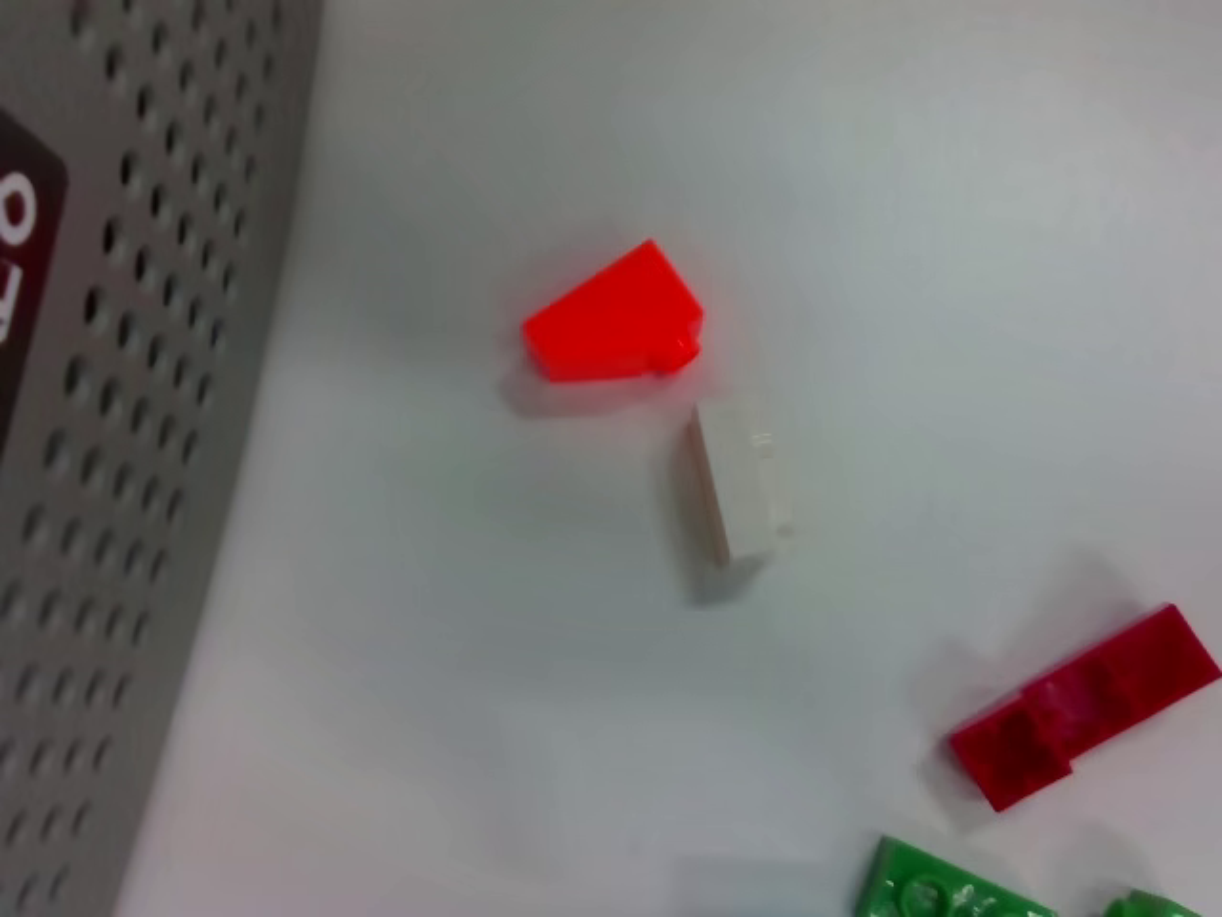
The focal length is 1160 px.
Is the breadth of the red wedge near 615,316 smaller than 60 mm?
yes

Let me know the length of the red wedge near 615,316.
approximately 34 mm

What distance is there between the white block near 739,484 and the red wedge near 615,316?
approximately 41 mm

